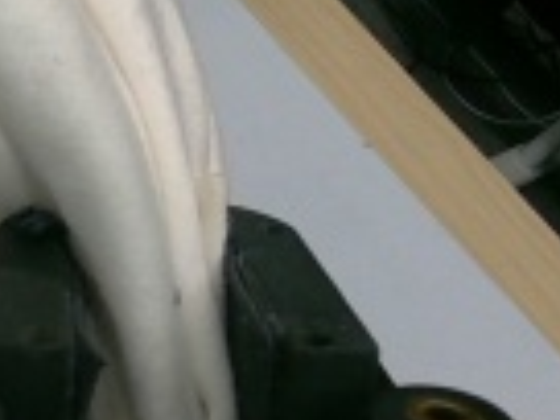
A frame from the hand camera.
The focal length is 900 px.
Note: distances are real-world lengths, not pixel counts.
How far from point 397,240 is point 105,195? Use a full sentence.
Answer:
The vector from point 105,195 to point 397,240 has a length of 26.5 cm.
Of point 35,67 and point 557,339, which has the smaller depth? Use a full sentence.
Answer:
Looking at point 35,67 and point 557,339, what sits nearer the lens is point 35,67.
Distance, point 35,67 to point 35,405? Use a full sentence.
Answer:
The direct distance between point 35,67 and point 35,405 works out to 3.4 cm.
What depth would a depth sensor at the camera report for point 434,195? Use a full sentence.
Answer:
As far as I can tell, point 434,195 is 40.3 cm from the camera.
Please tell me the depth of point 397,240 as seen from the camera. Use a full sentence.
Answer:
Point 397,240 sits 34.8 cm from the camera.
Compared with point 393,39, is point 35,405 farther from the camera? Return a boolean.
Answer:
False
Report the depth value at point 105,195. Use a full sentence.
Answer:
Seen from the camera, point 105,195 lies at a depth of 8.9 cm.
